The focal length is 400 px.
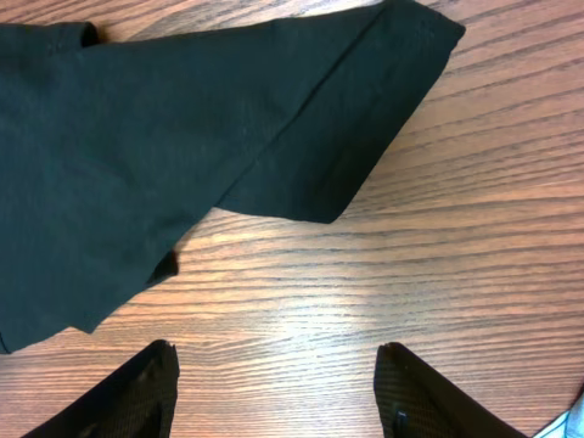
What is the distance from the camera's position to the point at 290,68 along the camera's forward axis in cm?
19.0

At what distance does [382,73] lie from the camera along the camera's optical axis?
0.611ft

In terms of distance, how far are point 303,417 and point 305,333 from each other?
6.8cm

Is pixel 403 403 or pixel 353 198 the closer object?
pixel 403 403

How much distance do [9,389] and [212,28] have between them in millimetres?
318

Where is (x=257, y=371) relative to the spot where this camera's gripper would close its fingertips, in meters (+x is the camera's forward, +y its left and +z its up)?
(0.166, 0.019, -0.067)

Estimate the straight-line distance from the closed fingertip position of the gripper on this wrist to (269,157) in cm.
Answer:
13.1

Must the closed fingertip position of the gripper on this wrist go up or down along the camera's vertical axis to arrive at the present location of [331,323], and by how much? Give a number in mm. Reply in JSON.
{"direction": "down", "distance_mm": 28}

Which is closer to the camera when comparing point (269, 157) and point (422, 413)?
point (422, 413)

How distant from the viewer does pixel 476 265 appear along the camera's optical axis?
0.705 feet

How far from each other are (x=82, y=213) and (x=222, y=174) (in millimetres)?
95

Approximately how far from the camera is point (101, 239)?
0.239m

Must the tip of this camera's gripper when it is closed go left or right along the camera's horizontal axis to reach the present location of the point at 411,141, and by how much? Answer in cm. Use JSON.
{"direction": "right", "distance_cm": 6.3}

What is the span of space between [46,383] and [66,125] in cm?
20.7

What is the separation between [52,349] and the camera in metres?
0.282

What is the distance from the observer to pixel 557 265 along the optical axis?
209 millimetres

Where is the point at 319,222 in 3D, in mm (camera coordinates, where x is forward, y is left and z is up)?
(218, -15, -2)

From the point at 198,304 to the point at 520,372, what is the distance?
19.5 centimetres

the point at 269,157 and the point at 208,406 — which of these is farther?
the point at 208,406

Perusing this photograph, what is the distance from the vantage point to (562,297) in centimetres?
21.4

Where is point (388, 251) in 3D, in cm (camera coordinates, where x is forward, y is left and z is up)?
(21.9, -5.3, -1.8)

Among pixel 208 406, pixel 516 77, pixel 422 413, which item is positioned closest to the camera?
pixel 422 413

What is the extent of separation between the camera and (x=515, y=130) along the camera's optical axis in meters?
0.190

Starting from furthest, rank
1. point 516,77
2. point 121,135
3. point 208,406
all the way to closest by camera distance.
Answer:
point 208,406, point 121,135, point 516,77

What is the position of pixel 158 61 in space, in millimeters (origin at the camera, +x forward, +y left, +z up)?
(197, 68, 80)

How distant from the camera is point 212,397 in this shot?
27.4 centimetres

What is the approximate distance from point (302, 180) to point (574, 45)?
5.29 inches
